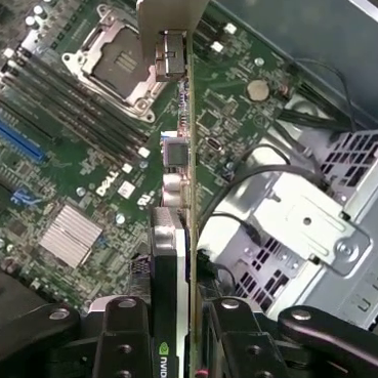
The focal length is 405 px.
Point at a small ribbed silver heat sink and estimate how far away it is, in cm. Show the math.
Location: (70, 235)
Endpoints: (57, 257), (84, 216)
Size in pixels = √((84 − 57)² + (257 − 216)²) = 49 px
Physical size ≈ 4.5 cm
Depth = focal length × physical size ÷ size in pixels = 405 × 4.5 ÷ 49 = 37.2 cm
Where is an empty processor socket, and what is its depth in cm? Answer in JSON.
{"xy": [117, 67], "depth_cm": 37.0}
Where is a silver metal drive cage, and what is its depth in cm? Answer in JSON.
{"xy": [317, 230], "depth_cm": 29.7}
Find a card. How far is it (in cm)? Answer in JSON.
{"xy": [170, 241], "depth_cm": 13.9}
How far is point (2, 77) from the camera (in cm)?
35.2
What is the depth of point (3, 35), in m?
0.37
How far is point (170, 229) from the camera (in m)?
0.14
